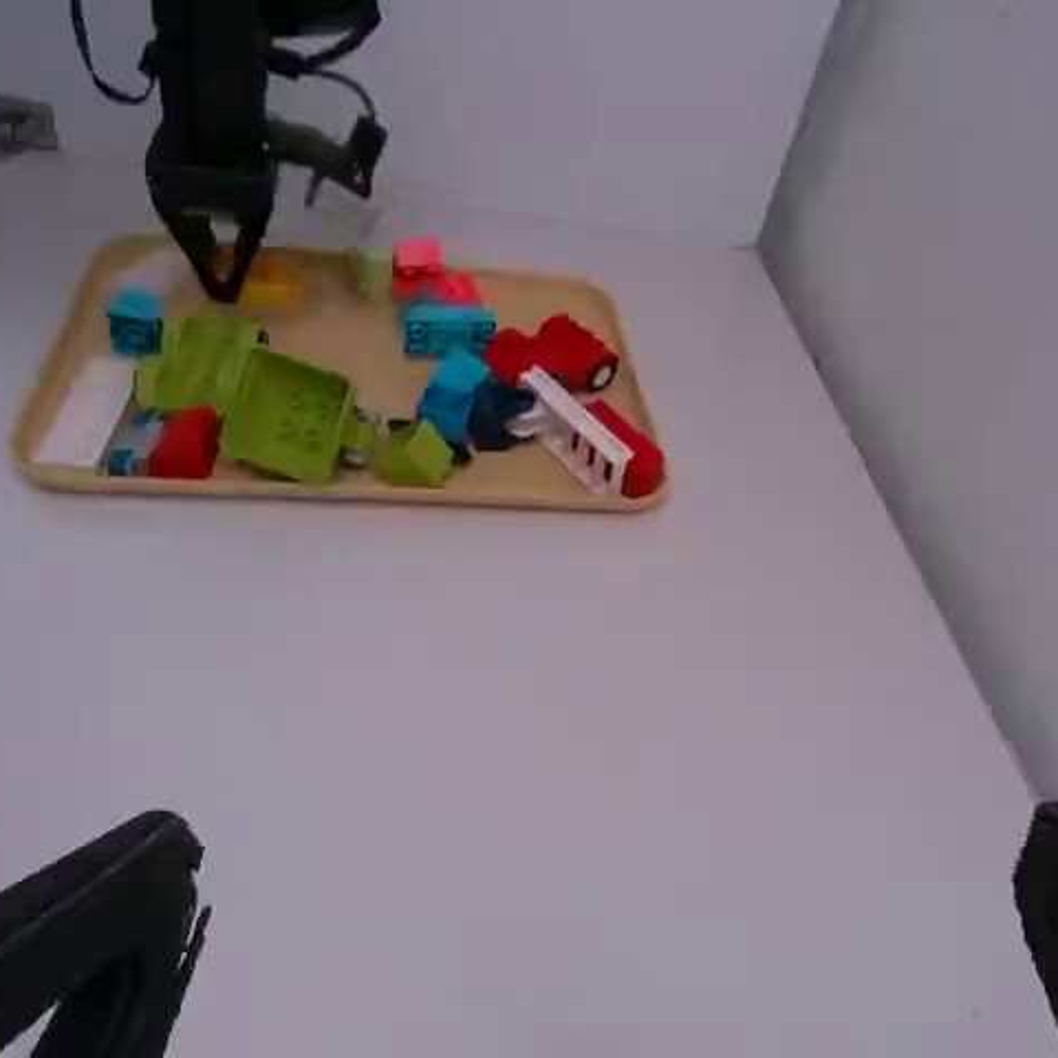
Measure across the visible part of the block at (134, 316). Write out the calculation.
True size: about 4.1 cm
Edges: (134, 289), (134, 355)
Size in pixels = 355 - 289 = 66 px
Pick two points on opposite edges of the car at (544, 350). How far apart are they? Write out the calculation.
True size: about 9.2 cm
Edges: (492, 343), (618, 360)
Size in pixels = sqrt((618 - 492)^2 + (360 - 343)^2) = 127 px
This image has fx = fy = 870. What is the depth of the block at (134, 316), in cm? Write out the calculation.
Distance from the camera = focal length * true size / size in pixels = 870 * 4.1 / 66 = 54.0 cm
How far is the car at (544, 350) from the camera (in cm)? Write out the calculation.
Distance from the camera = focal length * true size / size in pixels = 870 * 9.2 / 127 = 63.0 cm
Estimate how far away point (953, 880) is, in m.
0.421
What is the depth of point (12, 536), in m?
0.437
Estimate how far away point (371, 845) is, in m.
0.369
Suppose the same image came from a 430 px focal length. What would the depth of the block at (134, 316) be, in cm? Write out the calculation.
Distance from the camera = focal length * true size / size in pixels = 430 * 4.1 / 66 = 26.7 cm
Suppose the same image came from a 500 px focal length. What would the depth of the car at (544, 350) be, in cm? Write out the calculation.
Distance from the camera = focal length * true size / size in pixels = 500 * 9.2 / 127 = 36.2 cm
